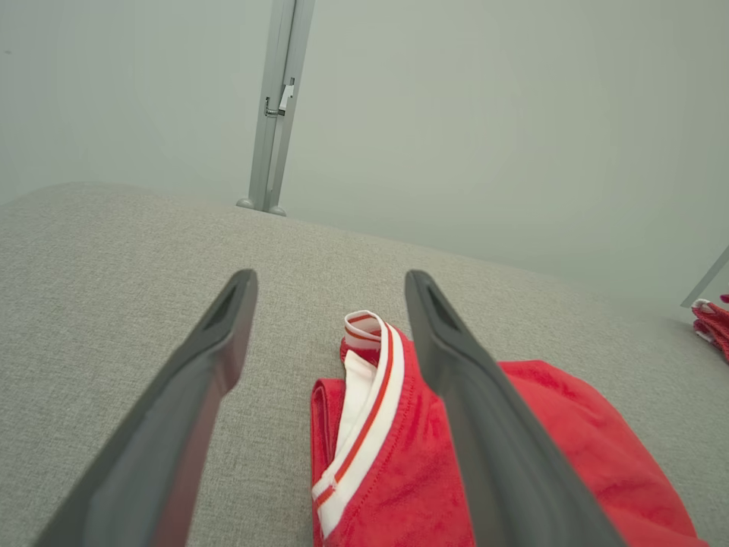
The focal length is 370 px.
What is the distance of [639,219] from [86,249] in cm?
92.5

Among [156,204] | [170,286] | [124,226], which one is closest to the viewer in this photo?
[170,286]

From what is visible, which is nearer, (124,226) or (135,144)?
(124,226)

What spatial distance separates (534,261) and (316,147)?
1.683 feet

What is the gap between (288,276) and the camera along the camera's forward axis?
0.331m

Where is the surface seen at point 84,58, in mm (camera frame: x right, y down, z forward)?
(-490, -381, 568)

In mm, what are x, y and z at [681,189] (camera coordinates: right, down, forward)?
(597, -159, 750)

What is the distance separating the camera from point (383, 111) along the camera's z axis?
667mm

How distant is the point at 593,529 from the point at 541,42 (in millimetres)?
749

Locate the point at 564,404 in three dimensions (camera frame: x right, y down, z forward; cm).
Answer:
(11.7, 7.7, 23.5)

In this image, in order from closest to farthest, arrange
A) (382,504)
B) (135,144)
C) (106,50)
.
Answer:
1. (382,504)
2. (106,50)
3. (135,144)

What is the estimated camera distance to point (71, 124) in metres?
0.620

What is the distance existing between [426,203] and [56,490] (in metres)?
0.701

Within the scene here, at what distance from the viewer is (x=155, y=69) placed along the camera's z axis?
591 millimetres

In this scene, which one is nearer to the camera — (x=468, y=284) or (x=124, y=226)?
(x=124, y=226)

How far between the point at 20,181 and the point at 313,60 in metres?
0.652

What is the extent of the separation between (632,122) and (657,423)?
1.950 ft

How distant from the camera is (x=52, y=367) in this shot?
195 mm

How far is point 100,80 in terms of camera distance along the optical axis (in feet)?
1.930

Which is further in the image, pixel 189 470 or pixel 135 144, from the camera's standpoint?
pixel 135 144

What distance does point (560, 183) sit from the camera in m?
0.742

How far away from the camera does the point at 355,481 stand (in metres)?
0.170

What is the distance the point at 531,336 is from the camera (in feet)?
1.173
